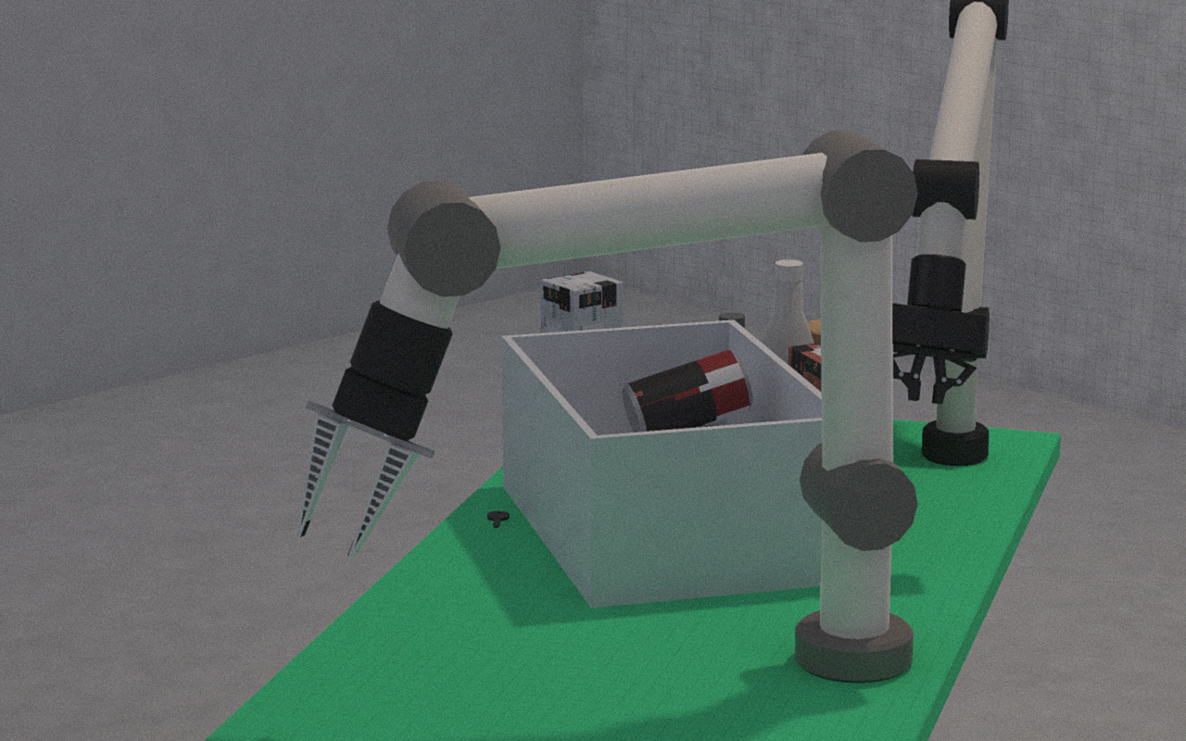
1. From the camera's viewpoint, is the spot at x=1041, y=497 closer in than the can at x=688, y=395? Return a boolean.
False
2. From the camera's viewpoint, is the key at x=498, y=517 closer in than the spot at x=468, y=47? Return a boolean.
True
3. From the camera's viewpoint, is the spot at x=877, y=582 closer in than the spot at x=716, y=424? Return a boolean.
True
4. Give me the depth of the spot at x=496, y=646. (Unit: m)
2.55 m.
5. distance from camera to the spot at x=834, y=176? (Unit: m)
2.33 m.
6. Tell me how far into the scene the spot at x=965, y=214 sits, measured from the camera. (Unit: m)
2.69 m.
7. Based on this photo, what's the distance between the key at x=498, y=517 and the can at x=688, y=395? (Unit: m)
0.25 m.
